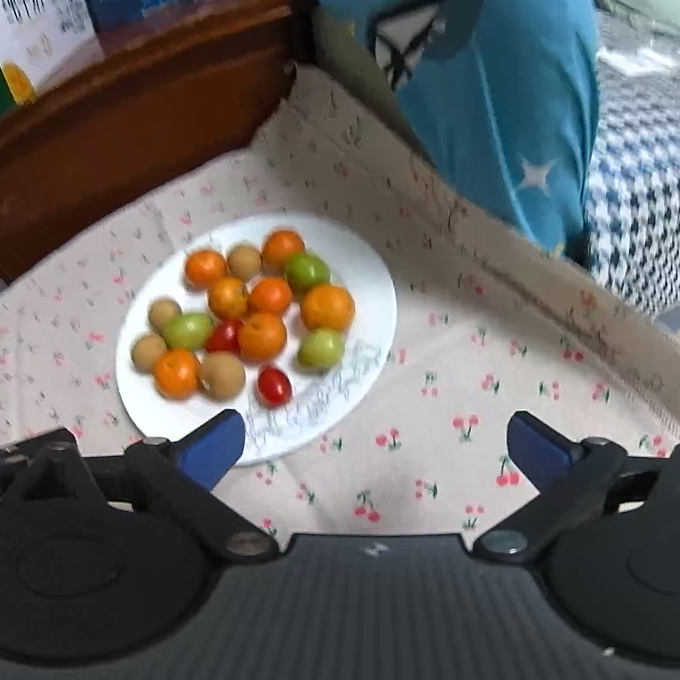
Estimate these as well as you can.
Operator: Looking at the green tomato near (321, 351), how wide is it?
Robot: 25 mm.
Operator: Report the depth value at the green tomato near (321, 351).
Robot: 253 mm.
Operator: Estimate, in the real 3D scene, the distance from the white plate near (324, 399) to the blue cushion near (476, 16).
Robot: 219 mm.
